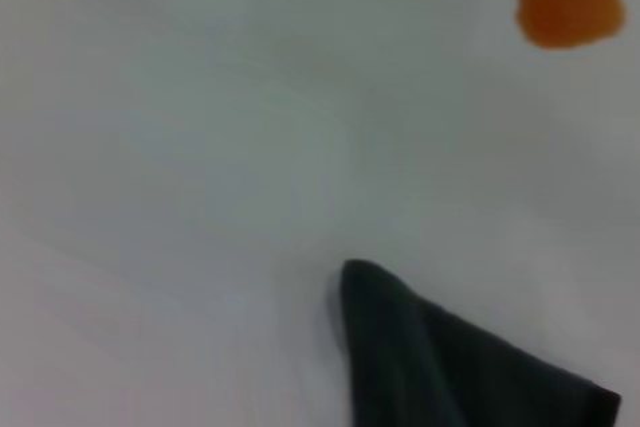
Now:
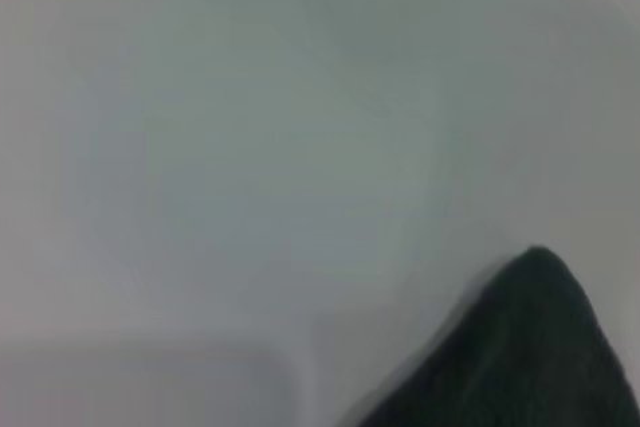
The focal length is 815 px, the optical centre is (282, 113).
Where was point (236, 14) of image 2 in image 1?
[128, 47]
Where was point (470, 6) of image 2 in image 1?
[307, 5]
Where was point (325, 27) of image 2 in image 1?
[199, 43]
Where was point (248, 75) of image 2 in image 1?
[146, 92]
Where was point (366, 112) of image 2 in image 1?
[241, 100]
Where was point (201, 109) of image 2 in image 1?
[114, 124]
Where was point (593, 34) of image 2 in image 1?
[403, 7]
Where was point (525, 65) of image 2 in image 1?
[355, 40]
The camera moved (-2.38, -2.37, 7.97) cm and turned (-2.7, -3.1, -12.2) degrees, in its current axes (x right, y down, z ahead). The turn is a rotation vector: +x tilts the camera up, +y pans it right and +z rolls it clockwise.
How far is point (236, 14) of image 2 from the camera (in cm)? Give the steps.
Same point in image 1: (128, 47)
Lens distortion: small
Corrected for the turn = (128, 47) rotated by (2.7, 3.1, 12.2) degrees = (194, -17)
Parallax in x = 194 - 236 = -42 px
Pixels from centre = 194 - 282 = -88 px
Depth = (focal length * move right - pixels from centre * move ahead) / parallax = (815 * (-2.38) - (-88) * 7.97) / (-42) = (-1939.7 - (-701.36)) / (-42) = -1238.34 / (-42) = 29.5 cm
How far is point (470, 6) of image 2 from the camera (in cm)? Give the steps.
Same point in image 1: (307, 5)
Lens distortion: small
Corrected for the turn = (307, 5) rotated by (2.7, 3.1, 12.2) degrees = (378, -22)
Parallax in x = 378 - 470 = -92 px
Pixels from centre = 378 - 282 = 96 px
Depth = (focal length * move right - pixels from centre * move ahead) / parallax = (815 * (-2.38) - 96 * 7.97) / (-92) = (-1939.7 - 765.12) / (-92) = -2704.82 / (-92) = 29.4 cm
